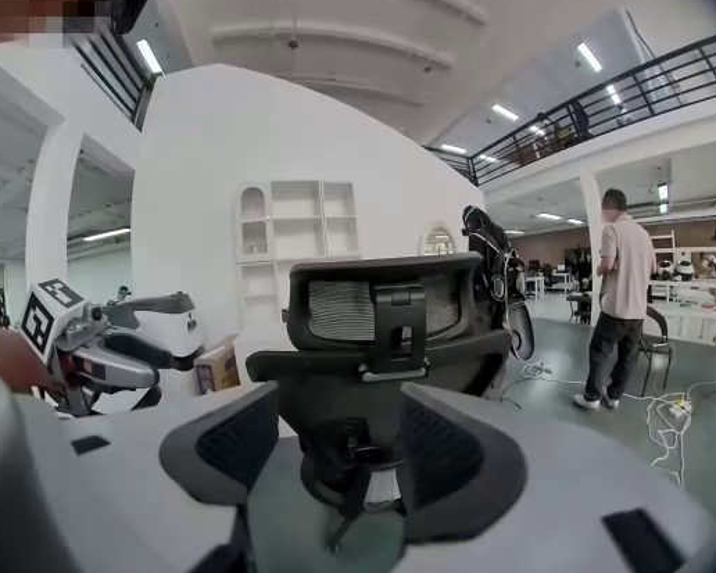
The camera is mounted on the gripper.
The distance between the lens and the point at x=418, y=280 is 264 millimetres.
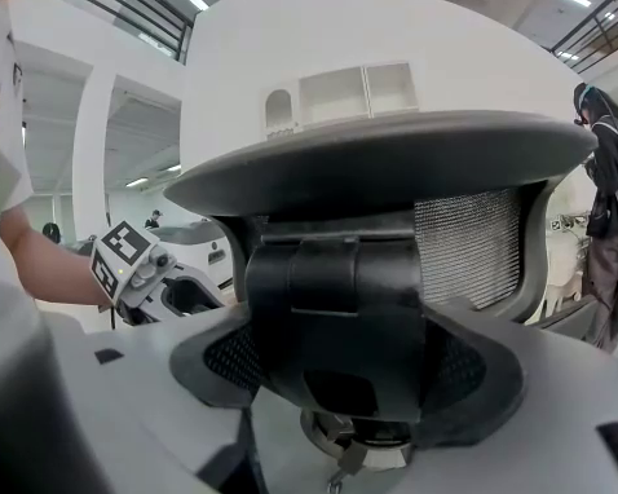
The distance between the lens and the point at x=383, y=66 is 779 millimetres.
